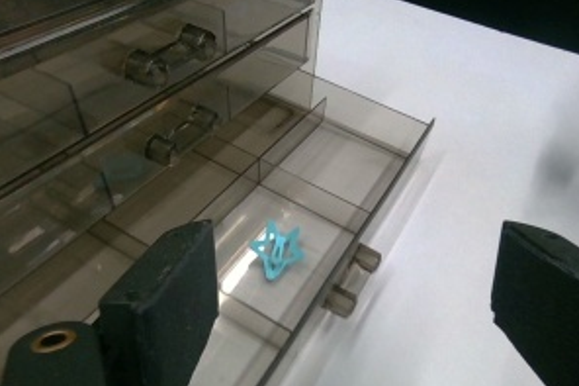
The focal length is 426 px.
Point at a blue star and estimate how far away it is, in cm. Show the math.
Position in the image: (278, 252)
Endpoints: (261, 259), (298, 230)
Apparent size = sqrt((298 - 261)^2 + (259 - 230)^2) = 47 px
True size: about 2.3 cm
Depth = focal length * true size / apparent size = 426 * 2.3 / 47 = 20.8 cm
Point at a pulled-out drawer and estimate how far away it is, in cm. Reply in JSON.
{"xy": [349, 197], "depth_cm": 23.2}
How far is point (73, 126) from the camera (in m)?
0.129
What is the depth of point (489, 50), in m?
0.374
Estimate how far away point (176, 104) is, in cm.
16.6
